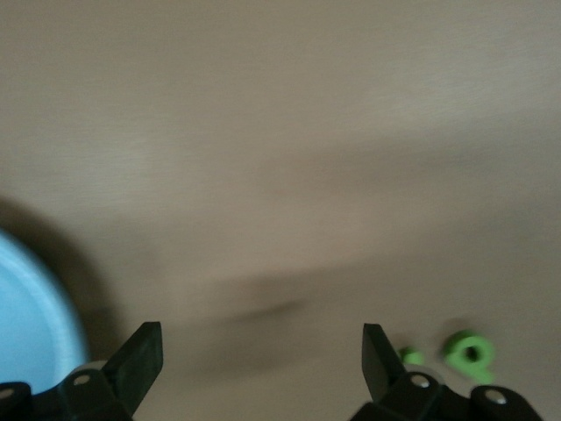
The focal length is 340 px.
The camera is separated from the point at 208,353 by 21.3 cm.
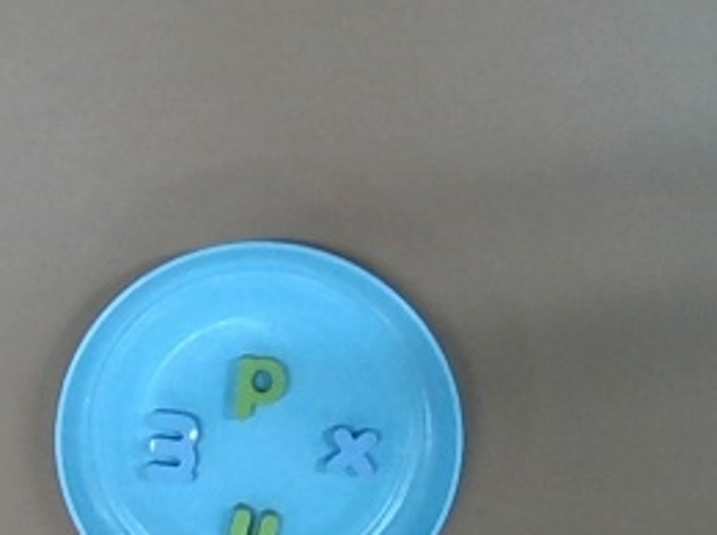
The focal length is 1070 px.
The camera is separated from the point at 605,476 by 57.7 cm.
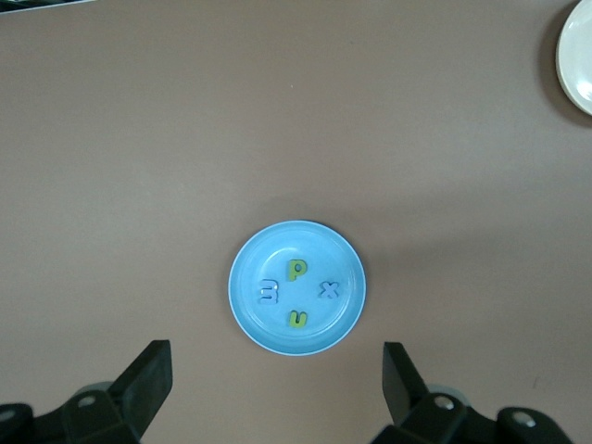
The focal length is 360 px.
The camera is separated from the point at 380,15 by 53.3 cm.
